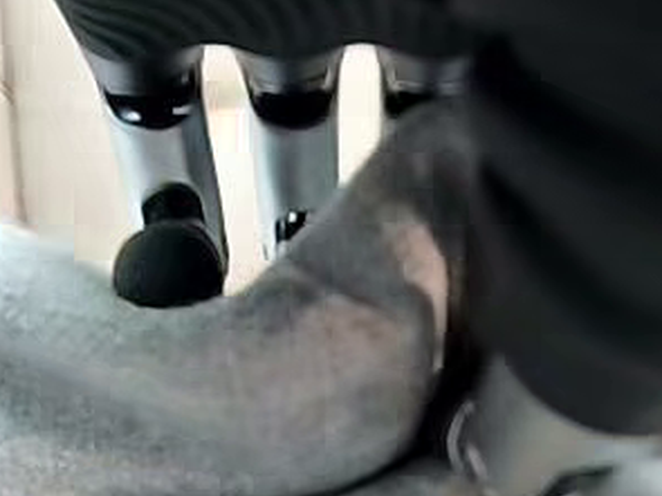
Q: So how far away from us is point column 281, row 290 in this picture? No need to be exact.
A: 93mm
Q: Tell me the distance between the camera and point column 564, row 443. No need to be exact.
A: 84mm
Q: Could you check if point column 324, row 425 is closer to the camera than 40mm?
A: No
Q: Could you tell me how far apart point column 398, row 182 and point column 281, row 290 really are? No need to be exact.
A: 20mm
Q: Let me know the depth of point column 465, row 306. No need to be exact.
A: 87mm
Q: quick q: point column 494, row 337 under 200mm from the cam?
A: Yes
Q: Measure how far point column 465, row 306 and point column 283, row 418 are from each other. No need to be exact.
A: 27mm
